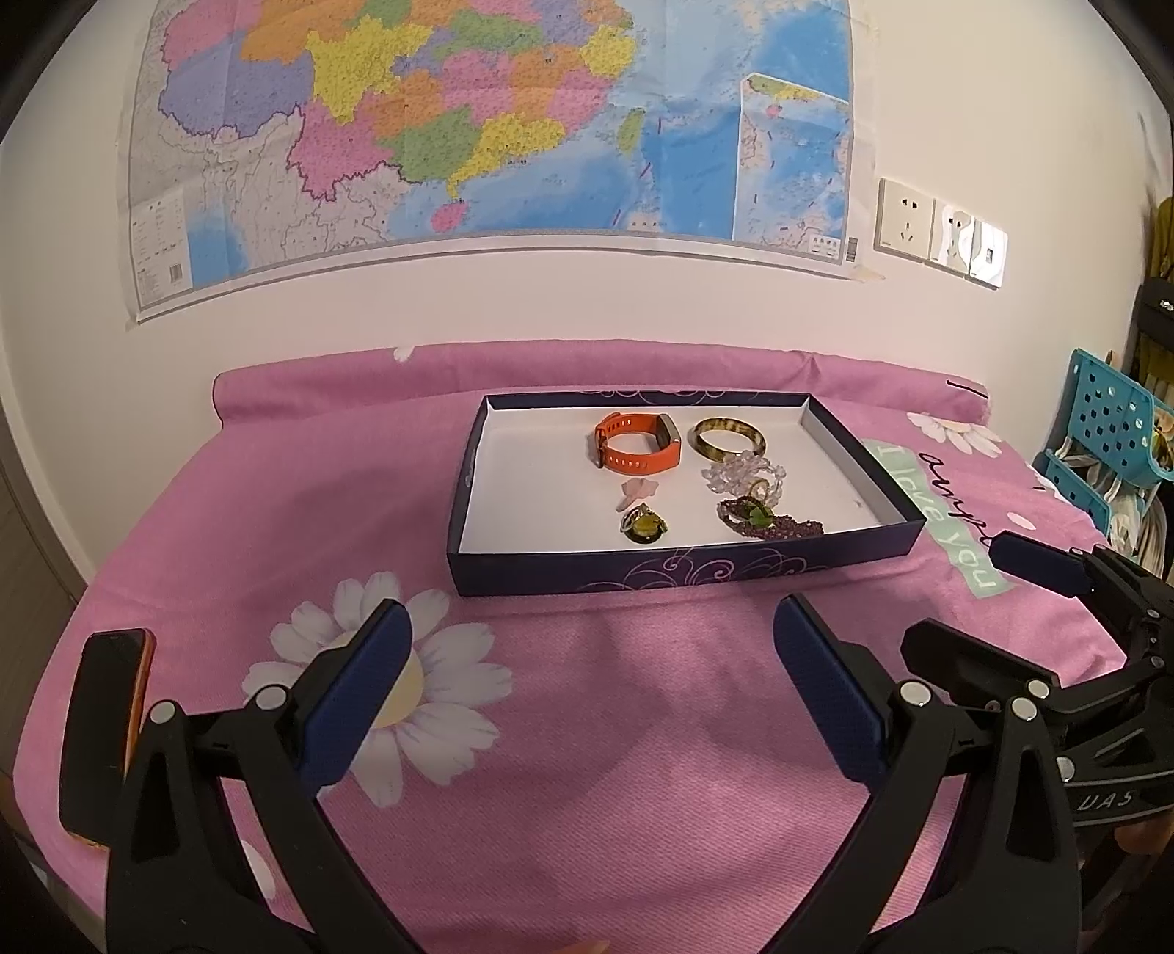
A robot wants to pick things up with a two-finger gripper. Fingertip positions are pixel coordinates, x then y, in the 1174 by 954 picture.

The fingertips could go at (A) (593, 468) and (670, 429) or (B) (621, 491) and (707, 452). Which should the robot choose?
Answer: A

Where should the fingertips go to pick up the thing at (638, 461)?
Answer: [[582, 440], [690, 451]]

